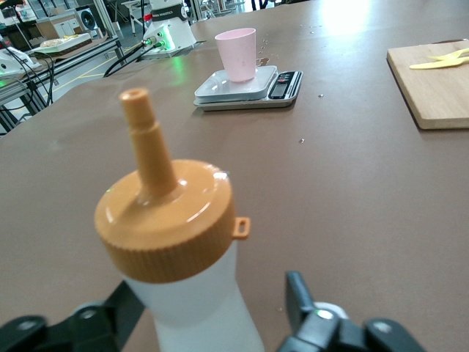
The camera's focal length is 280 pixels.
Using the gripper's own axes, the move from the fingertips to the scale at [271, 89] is 82 mm right, 182 mm up and 401 mm forward.
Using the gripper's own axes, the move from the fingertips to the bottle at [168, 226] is 11 mm left, 52 mm up and 69 mm back.
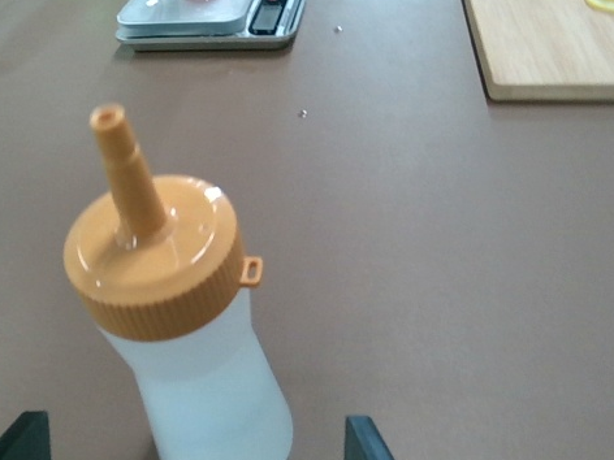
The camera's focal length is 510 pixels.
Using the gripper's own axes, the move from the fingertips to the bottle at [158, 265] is 10 mm left, 56 mm up and 22 mm back.
